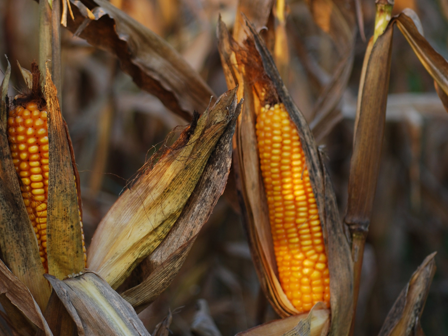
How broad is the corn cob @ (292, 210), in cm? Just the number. 3.9
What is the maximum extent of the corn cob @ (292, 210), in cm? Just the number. 17.1
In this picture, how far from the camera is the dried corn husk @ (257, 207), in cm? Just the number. 60.3
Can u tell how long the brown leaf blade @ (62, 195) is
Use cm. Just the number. 15.2
